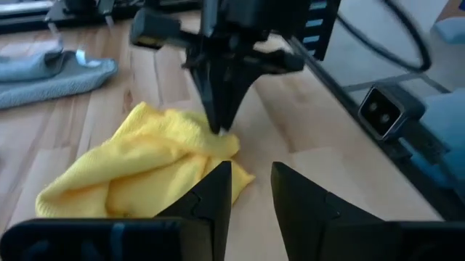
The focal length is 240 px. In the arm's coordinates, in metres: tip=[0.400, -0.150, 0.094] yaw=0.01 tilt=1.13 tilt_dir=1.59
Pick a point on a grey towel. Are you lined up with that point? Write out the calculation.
Grey towel: pixel (52, 75)
Going straight down, the gripper lands at: (252, 251)
Error right in the picture ~ -0.280 m
Error up in the picture ~ 0.238 m
Picture right, in the arm's axes = (cos(yaw), sin(yaw)) = (cos(0.01), sin(0.01)) = (1.000, 0.010)
Picture up, in the arm's axes = (-sin(yaw), cos(yaw)) = (-0.010, 1.000)
Move = error right * picture right + error up * picture up = -0.280 * (1.000, 0.010) + 0.238 * (-0.010, 1.000) = (-0.282, 0.235) m
Goal = tip + move = (0.400, -0.150) + (-0.282, 0.235) = (0.118, 0.085) m
Distance to move = sqrt((-0.282)**2 + 0.235**2) = 0.367 m
Lined up (within 0.02 m)? 0.367 >= 0.02, so no
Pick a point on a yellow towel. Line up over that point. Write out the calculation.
Yellow towel: pixel (133, 175)
Going straight down, the gripper lands at: (252, 251)
Error right in the picture ~ -0.103 m
Error up in the picture ~ 0.057 m
Picture right, in the arm's axes = (cos(yaw), sin(yaw)) = (cos(0.01), sin(0.01)) = (1.000, 0.010)
Picture up, in the arm's axes = (-sin(yaw), cos(yaw)) = (-0.010, 1.000)
Move = error right * picture right + error up * picture up = -0.103 * (1.000, 0.010) + 0.057 * (-0.010, 1.000) = (-0.104, 0.056) m
Goal = tip + move = (0.400, -0.150) + (-0.104, 0.056) = (0.296, -0.094) m
Distance to move = sqrt((-0.104)**2 + 0.056**2) = 0.118 m
Lined up already (within 0.02 m)? 0.118 >= 0.02, so no
